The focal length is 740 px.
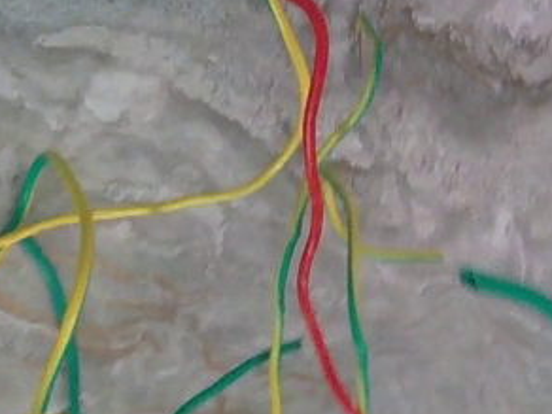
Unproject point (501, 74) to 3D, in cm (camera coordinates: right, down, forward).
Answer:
(9.4, -5.5, 30.2)

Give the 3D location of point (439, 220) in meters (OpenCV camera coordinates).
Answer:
(0.063, 0.005, 0.285)

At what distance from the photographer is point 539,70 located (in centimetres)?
31.5

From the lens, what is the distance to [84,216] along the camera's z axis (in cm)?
20.7

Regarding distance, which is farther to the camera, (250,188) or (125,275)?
(250,188)

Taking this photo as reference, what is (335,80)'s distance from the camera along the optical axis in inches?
9.96

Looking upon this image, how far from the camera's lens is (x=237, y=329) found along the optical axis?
236mm

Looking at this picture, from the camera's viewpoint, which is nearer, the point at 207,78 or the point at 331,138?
the point at 207,78

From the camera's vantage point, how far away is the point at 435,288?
0.935ft

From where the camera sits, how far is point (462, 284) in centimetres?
29.3

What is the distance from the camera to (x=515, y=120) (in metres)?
0.308

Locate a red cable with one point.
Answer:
[310,159]

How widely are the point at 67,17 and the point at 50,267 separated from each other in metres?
0.067

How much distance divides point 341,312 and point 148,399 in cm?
7.4

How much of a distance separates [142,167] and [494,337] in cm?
17.1

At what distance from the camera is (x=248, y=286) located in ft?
0.780

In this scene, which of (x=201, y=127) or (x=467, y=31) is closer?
(x=201, y=127)
